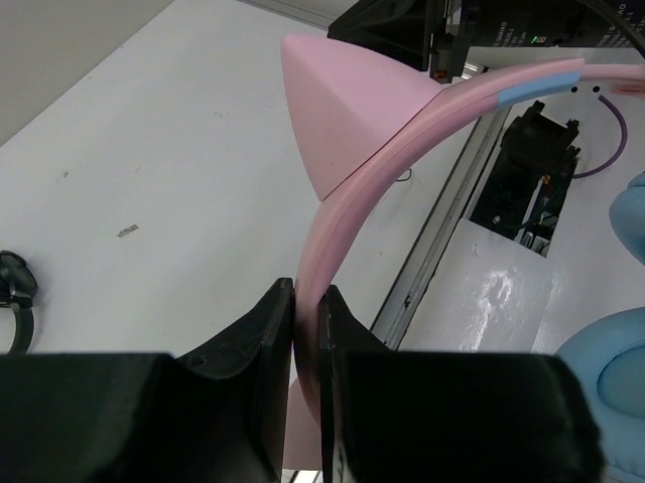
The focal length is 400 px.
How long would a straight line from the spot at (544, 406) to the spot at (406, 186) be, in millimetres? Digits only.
609
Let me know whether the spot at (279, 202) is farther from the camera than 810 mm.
No.
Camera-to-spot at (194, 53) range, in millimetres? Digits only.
771
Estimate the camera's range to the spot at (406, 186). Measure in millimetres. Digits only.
620
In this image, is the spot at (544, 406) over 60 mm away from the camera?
No.
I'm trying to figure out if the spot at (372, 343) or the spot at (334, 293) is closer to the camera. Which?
spot at (372, 343)
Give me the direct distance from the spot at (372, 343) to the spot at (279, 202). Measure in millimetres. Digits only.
536
